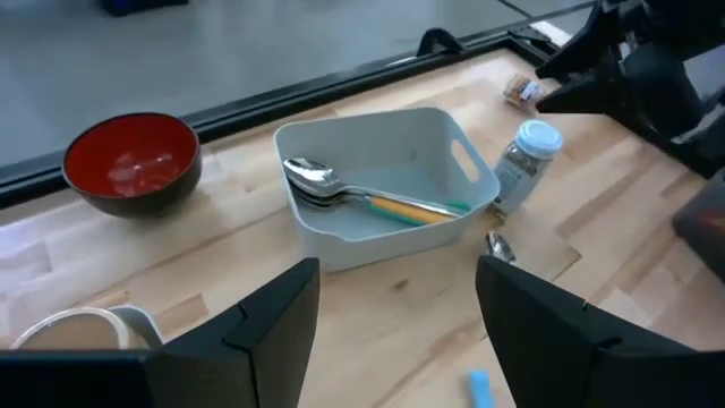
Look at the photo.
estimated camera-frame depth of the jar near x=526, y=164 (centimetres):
37.0
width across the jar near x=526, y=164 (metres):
0.045
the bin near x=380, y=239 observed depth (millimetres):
327
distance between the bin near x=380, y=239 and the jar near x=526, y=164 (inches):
6.7
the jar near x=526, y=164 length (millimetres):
98
